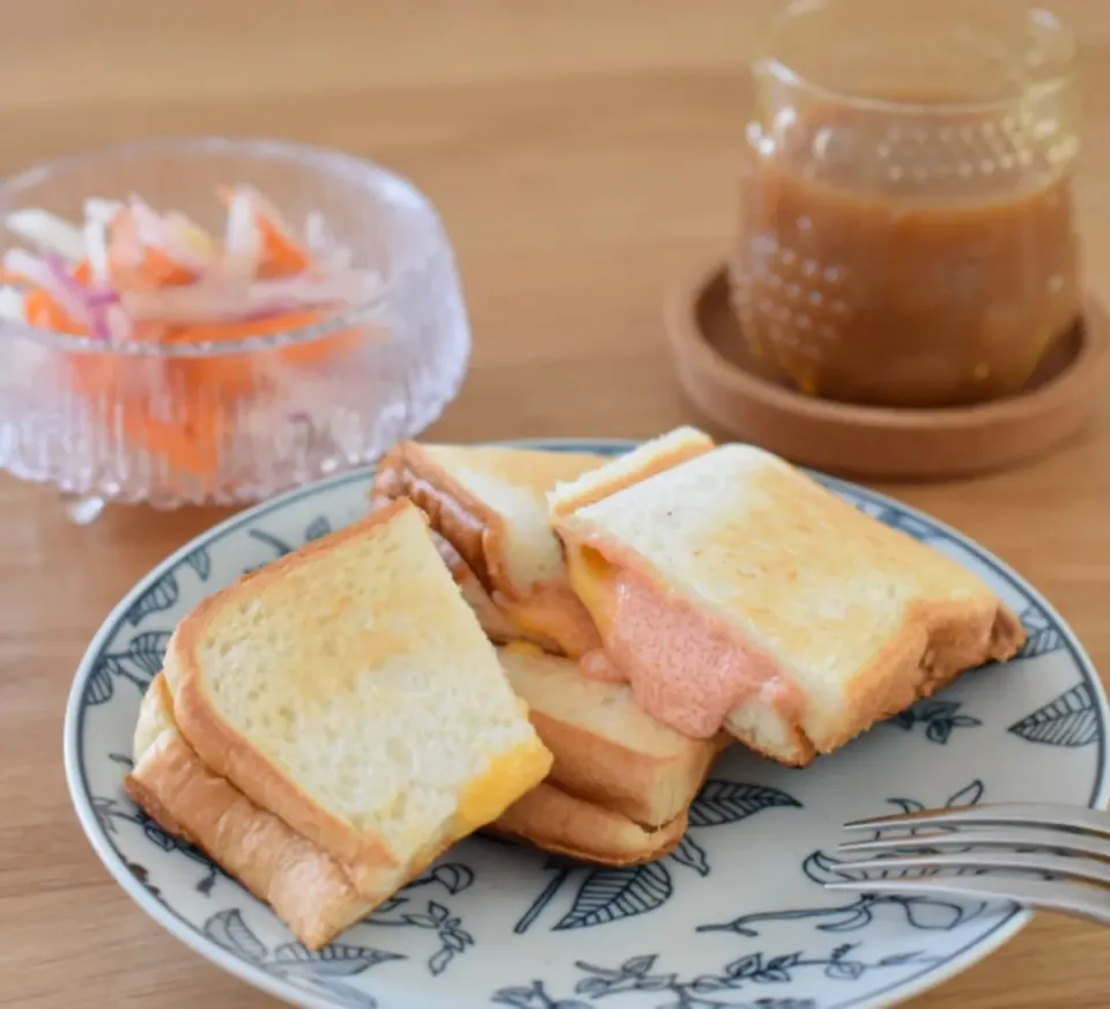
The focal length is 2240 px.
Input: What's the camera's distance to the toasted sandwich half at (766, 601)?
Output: 42 centimeters
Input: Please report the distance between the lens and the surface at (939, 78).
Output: 56 centimeters
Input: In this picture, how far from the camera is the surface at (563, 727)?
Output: 41 centimeters
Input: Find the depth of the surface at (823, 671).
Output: 41 centimeters
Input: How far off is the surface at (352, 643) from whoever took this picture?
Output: 41 centimeters
